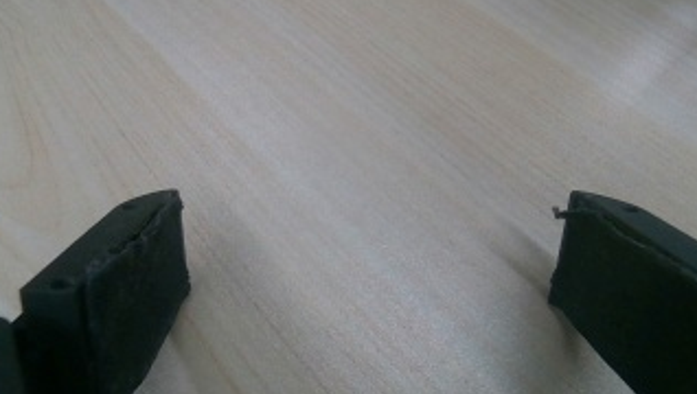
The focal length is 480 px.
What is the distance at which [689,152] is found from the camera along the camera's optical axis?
0.402ft

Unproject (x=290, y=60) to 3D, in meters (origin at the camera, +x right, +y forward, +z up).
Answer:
(-0.016, 0.133, 0.039)

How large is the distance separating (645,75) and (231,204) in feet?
0.386

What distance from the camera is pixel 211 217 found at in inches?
4.32

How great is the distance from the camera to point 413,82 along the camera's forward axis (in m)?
0.130

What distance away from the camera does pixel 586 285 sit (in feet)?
0.267

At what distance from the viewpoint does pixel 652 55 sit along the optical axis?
0.452ft

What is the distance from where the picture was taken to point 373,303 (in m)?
0.102

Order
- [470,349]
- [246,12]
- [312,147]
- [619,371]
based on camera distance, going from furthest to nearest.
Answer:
[246,12] → [312,147] → [470,349] → [619,371]

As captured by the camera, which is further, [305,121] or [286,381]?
[305,121]

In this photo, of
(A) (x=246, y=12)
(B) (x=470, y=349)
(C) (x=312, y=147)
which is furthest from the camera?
(A) (x=246, y=12)

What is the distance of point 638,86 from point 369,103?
0.243 ft

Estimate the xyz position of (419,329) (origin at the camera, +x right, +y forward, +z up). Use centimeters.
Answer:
(1.5, 10.0, -2.7)

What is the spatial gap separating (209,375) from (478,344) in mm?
55

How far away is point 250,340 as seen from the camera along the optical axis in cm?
9.8

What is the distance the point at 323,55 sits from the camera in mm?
134

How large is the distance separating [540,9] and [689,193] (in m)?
0.067

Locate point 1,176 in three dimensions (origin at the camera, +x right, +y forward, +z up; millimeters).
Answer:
(-86, 112, 5)

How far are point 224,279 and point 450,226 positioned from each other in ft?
0.171

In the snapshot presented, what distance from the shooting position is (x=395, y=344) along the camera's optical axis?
0.323 feet

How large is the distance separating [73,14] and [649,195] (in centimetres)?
16.7

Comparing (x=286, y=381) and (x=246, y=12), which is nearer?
(x=286, y=381)

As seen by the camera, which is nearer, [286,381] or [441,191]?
[286,381]
